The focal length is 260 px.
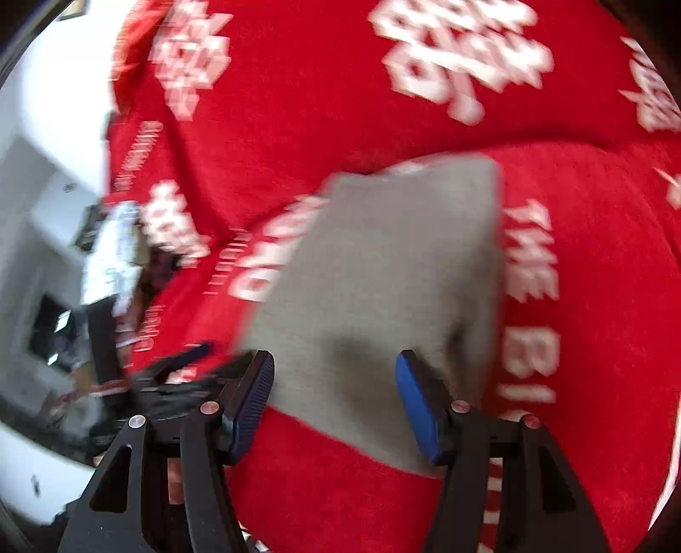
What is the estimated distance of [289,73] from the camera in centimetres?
25.4

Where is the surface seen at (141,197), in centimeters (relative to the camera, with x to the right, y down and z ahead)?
(-66.4, -32.3, 68.5)

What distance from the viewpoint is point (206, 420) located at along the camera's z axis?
67 mm

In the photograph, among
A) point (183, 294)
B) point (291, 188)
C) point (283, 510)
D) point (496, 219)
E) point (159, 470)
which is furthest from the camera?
point (183, 294)

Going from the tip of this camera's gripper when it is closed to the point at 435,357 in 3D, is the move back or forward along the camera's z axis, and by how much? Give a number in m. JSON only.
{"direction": "forward", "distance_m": 0.034}

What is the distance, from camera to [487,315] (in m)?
0.161

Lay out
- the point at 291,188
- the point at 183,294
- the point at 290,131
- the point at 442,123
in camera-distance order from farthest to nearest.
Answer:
the point at 183,294 > the point at 291,188 > the point at 290,131 > the point at 442,123

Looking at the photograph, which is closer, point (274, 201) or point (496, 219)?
point (496, 219)

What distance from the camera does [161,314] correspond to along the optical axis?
670 mm

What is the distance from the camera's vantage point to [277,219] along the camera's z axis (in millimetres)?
495

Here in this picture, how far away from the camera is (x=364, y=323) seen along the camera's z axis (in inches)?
8.05

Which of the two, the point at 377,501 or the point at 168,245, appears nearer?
the point at 377,501

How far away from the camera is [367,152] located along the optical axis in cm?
32.4

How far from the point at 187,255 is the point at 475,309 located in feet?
2.816

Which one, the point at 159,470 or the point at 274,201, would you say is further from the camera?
the point at 274,201

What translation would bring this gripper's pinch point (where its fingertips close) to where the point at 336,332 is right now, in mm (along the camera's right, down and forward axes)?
(1, -2, 85)

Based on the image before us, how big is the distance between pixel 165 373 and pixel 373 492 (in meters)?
0.217

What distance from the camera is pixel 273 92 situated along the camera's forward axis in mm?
282

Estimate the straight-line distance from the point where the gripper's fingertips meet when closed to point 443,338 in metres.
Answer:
0.084

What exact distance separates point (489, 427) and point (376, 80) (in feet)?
1.084

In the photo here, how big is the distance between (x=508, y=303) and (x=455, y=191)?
0.425 ft

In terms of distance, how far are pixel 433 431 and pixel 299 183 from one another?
41.8cm

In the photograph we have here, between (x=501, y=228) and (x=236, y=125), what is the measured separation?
40.3 cm

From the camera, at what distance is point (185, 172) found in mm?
506

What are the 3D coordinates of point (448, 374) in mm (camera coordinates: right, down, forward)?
(75, 55, 154)

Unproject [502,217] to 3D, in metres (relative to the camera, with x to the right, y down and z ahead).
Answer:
(0.153, -0.067, 0.196)

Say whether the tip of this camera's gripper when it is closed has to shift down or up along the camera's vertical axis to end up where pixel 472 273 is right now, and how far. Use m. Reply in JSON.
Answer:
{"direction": "up", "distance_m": 0.049}
